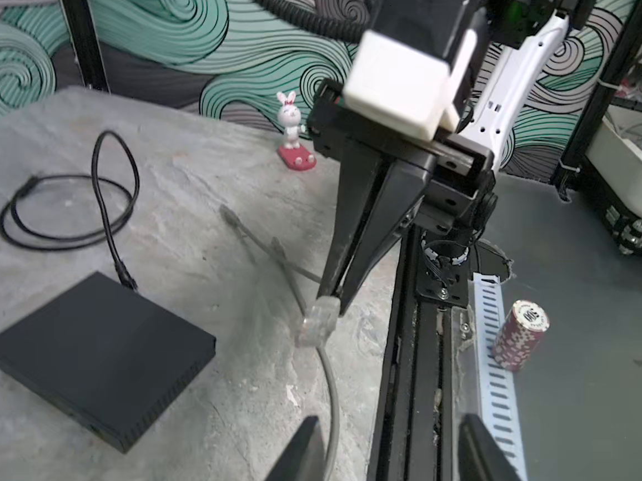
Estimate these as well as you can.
Input: Does the spot at pixel [272, 90] appear deeper in the image than the spot at pixel [635, 270]?
a. Yes b. No
Output: a
Input: how much farther is the spot at pixel [0, 182] compared to the spot at pixel [162, 369]
a. 33.4 centimeters b. 22.7 centimeters
Output: b
Input: What depth does the camera see the spot at pixel [562, 226] at?
a. 225.5 centimeters b. 116.8 centimeters c. 435.1 centimeters d. 60.5 centimeters
Output: d
